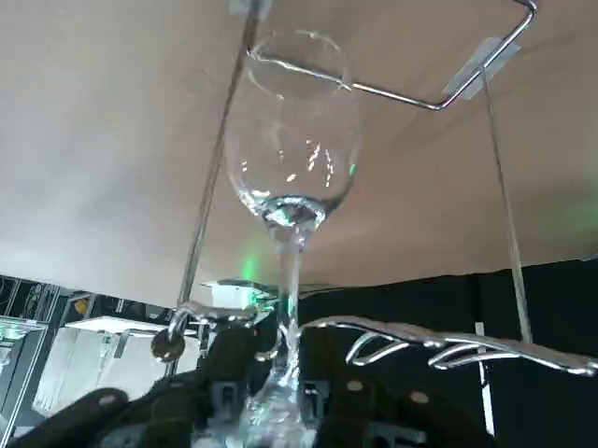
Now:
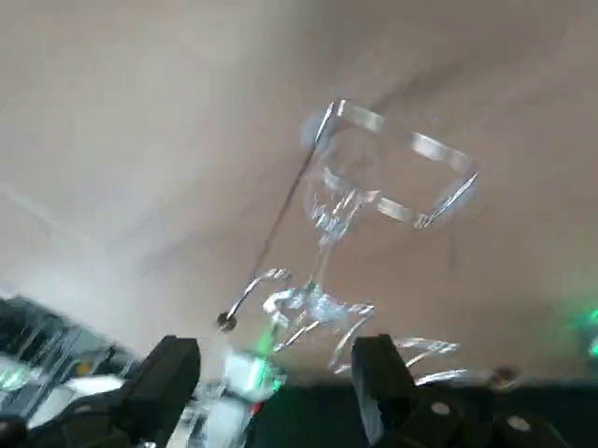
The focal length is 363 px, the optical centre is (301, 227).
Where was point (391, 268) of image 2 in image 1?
[387, 175]
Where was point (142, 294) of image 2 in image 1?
[95, 248]
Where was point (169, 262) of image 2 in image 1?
[108, 212]
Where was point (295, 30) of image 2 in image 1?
out of view
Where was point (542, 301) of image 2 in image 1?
[577, 184]
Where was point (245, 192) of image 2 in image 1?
[169, 108]
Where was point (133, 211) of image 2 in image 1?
[28, 160]
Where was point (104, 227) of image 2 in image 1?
[3, 185]
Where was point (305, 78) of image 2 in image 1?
out of view
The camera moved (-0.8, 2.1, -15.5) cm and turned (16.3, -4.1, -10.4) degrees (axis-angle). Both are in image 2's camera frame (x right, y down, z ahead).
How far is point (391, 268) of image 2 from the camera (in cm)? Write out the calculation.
Match in image 1: (387, 175)
Lens distortion: small
Corrected for the turn = (387, 175) rotated by (-16.3, 4.1, 10.4) degrees = (414, 298)
Shift in y = 298 - 268 = 30 px
Pixels from centre = 298 - 227 = 71 px
Depth = (focal length * move down - pixels from centre * move ahead) / shift = (363 * 2.1 - 71 * (-15.5)) / 30 = (762.3 - (-1100.5)) / 30 = 1862.8 / 30 = 62.1 cm
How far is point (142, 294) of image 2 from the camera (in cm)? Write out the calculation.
Match in image 1: (95, 248)
Lens distortion: small
Corrected for the turn = (95, 248) rotated by (-16.3, 4.1, 10.4) degrees = (110, 316)
Shift in x = 110 - 142 = -32 px
Pixels from centre = 110 - 301 = -191 px
Depth = (focal length * move right - pixels from centre * move ahead) / shift = (363 * (-0.8) - (-191) * (-15.5)) / (-32) = (-290.4 - 2960.5) / (-32) = -3250.9 / (-32) = 101.6 cm
